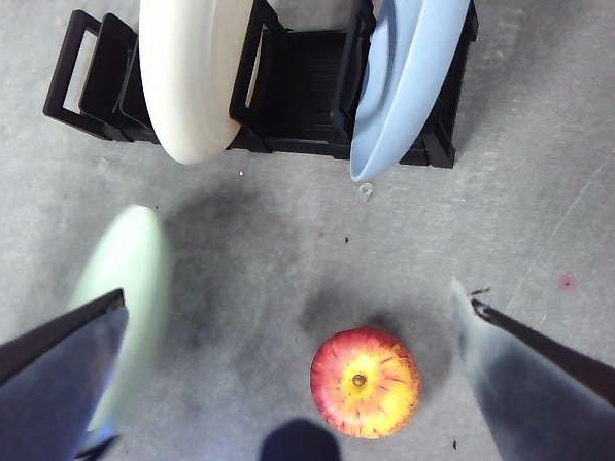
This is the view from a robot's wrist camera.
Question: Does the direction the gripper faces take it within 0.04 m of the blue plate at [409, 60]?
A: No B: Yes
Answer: A

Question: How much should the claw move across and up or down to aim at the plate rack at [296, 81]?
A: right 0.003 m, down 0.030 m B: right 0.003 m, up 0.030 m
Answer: B

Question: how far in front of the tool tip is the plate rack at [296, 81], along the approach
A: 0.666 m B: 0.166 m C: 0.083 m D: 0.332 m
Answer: D

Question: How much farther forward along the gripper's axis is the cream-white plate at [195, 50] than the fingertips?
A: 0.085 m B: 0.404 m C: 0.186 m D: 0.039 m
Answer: C

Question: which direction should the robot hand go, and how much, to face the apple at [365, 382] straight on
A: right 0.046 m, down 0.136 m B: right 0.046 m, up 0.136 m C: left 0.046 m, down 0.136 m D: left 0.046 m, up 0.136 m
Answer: A

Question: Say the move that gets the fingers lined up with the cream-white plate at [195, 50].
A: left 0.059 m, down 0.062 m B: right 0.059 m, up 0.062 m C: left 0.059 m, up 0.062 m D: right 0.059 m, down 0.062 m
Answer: C

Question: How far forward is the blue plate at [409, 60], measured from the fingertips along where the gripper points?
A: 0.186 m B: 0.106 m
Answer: B

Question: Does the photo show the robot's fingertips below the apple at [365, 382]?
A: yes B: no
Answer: B

